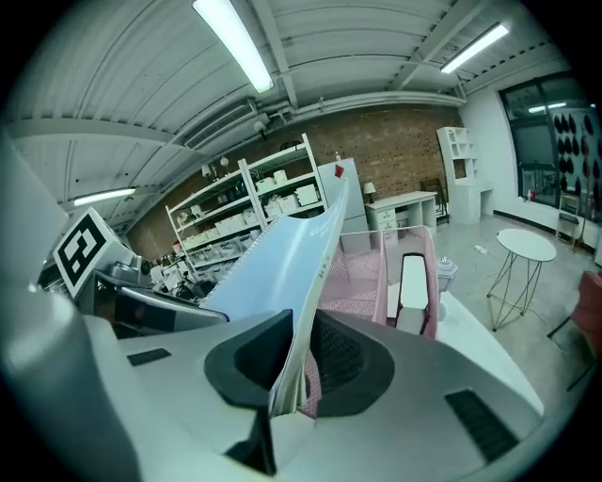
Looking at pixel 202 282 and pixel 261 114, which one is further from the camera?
pixel 202 282

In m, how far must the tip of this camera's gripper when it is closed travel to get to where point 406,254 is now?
0.271

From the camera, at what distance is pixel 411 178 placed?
2178mm

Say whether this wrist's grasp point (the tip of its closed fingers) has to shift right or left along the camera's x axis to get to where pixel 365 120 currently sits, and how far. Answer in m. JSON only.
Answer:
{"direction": "right", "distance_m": 1.194}

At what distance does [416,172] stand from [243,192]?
319.6 cm

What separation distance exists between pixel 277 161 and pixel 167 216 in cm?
347.5

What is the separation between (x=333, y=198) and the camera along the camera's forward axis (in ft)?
6.370

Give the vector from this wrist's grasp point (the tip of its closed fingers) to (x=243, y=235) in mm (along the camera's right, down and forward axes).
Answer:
(-1000, -136, 2334)

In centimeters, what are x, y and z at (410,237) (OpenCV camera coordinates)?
(22.5, -0.6, 24.5)

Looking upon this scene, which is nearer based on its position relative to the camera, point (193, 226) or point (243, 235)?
point (243, 235)

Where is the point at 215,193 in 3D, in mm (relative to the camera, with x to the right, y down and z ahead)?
(-1661, -936, 2515)

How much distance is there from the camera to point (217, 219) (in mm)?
2807

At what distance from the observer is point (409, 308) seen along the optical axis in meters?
0.161

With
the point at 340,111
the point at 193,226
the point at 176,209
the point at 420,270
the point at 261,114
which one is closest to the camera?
the point at 420,270

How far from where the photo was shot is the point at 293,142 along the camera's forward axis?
70.55 inches

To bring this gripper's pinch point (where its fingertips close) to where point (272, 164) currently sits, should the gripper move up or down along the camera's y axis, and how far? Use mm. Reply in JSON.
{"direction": "up", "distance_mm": 1309}

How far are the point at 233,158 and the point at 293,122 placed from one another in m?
1.339

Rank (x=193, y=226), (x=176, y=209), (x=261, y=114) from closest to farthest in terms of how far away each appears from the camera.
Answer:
(x=261, y=114) → (x=176, y=209) → (x=193, y=226)

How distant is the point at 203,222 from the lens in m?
2.890

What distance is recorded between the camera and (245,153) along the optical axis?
240.7 cm

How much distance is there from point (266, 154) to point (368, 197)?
79.94 inches

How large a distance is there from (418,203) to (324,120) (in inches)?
84.73

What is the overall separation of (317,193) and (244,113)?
5.417 ft

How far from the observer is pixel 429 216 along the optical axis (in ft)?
6.408

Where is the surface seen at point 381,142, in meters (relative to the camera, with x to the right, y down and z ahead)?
(1.484, -1.771, 2.060)

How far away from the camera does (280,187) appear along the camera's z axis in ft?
7.043

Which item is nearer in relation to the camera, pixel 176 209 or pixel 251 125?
pixel 251 125
